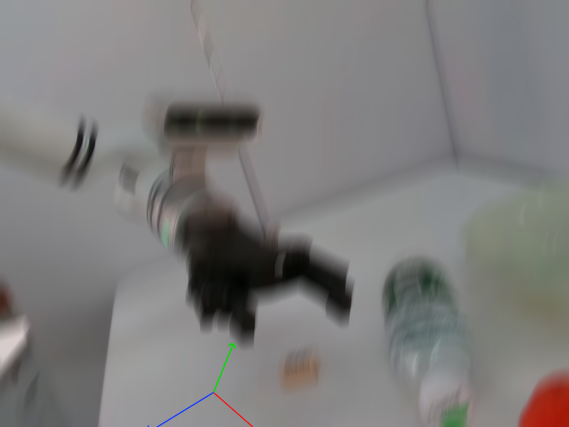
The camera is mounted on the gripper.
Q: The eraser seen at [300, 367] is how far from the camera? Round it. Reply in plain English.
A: Its depth is about 18 in.
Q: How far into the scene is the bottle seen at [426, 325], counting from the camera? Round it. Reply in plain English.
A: It's about 15 in away.
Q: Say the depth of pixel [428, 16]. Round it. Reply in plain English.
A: I'd say 35 in.
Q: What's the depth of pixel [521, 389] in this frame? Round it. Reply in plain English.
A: Depth: 15 in.
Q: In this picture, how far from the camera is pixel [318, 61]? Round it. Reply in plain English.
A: It's about 34 in away.
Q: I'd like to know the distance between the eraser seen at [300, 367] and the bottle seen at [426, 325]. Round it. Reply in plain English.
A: About 5 in apart.
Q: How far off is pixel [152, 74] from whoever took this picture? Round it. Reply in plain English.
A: 32 in or so.
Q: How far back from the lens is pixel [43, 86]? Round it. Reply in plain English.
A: Around 30 in.
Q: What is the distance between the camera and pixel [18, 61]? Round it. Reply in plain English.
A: That's 29 in.
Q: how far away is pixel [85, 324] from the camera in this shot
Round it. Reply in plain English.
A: Approximately 33 in.
